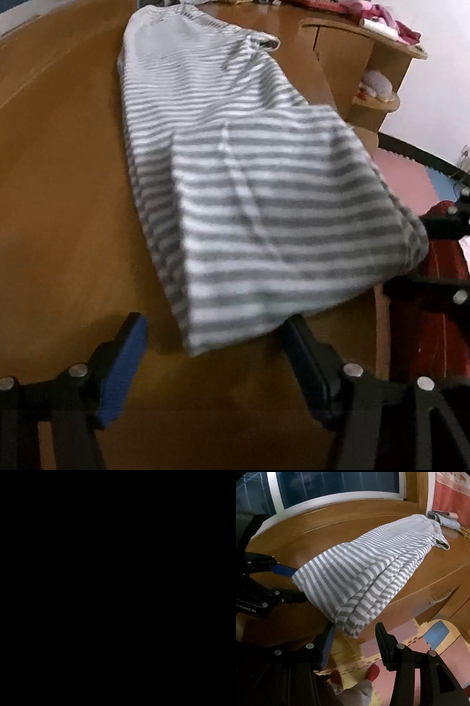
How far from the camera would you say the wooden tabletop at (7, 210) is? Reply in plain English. 6.2 in.
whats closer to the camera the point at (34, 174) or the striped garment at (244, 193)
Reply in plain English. The striped garment at (244, 193) is in front.
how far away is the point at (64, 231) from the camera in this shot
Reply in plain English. I'd estimate 6.0 in.
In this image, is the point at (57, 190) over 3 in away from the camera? Yes
